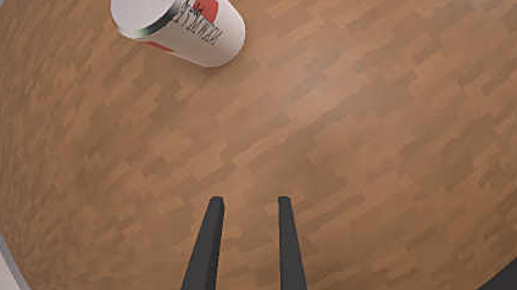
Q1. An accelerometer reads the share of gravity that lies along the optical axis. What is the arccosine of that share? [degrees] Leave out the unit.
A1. 15

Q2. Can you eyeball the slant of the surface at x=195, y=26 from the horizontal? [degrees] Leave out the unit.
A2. 90

